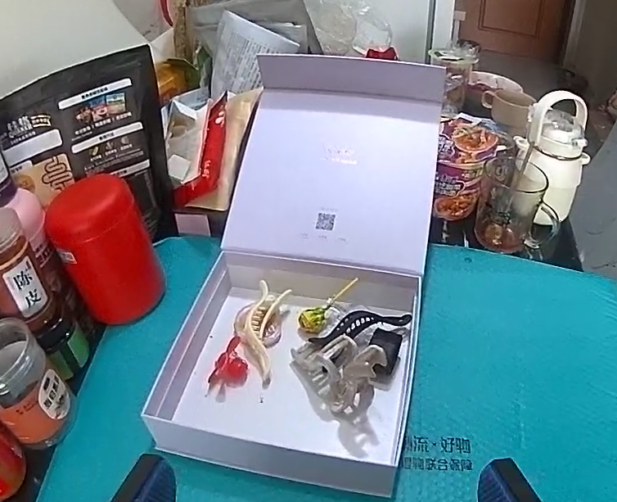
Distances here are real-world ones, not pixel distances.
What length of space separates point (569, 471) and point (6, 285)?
55.6 cm

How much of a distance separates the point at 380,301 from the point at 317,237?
3.90 inches

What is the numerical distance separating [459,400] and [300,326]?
7.29 inches

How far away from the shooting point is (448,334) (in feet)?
1.712

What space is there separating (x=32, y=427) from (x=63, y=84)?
36.4 cm

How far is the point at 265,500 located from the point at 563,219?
22.55 inches

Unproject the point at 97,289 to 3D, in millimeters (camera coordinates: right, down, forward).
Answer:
(-231, 36, 516)

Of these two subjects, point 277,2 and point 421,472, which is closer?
point 421,472

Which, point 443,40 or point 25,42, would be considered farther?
point 443,40

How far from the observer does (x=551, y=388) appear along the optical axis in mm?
462

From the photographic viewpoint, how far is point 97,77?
0.511 meters

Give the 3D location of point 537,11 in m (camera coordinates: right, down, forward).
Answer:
(1.759, -1.967, 3.368)

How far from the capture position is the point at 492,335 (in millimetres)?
518

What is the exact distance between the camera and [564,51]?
132.64 inches

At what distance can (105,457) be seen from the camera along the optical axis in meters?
0.422

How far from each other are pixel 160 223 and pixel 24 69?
28.6 centimetres

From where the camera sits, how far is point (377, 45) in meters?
0.853

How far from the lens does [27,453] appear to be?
0.423 meters

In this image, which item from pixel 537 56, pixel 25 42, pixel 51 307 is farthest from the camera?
pixel 537 56

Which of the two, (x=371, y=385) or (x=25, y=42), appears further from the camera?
(x=25, y=42)

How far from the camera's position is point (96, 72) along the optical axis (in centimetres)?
50.7

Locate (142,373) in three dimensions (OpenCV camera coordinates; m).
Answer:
(-0.177, 0.125, 0.500)

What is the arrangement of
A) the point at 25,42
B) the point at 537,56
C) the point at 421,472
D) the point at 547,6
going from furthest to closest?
the point at 537,56 → the point at 547,6 → the point at 25,42 → the point at 421,472
